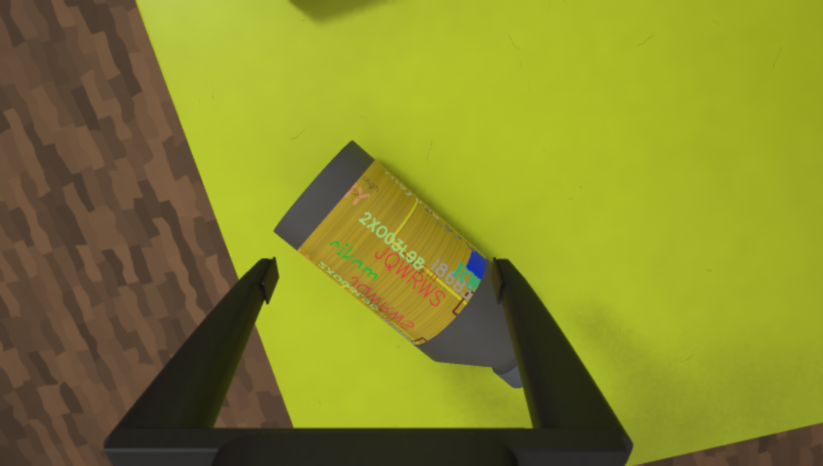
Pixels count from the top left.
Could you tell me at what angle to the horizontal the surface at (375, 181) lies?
55°
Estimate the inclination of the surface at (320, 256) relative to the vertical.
51°
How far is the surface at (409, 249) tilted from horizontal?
24°
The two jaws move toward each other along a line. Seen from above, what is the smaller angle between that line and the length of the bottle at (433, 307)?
42°
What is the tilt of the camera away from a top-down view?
14°
